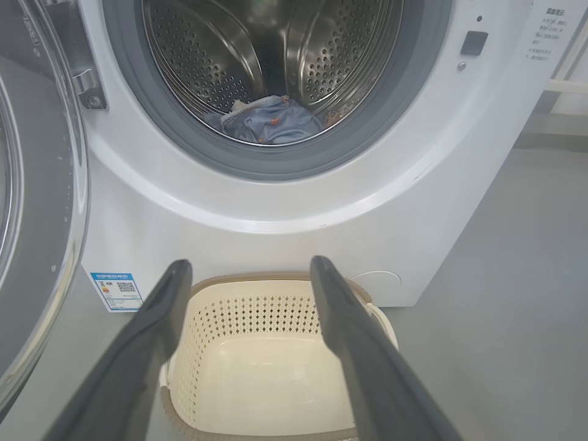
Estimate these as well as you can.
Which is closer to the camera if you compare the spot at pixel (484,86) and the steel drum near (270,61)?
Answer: The spot at pixel (484,86) is closest.
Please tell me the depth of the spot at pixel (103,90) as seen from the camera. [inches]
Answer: Estimated at 10.3 inches.
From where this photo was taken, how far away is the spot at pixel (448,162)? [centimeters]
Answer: I'd estimate 36.2 centimeters.
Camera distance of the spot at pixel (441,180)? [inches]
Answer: About 14.9 inches from the camera.
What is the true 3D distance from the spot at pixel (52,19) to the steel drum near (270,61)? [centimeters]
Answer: About 42.2 centimeters apart.
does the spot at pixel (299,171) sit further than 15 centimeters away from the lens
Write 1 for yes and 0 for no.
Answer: 1
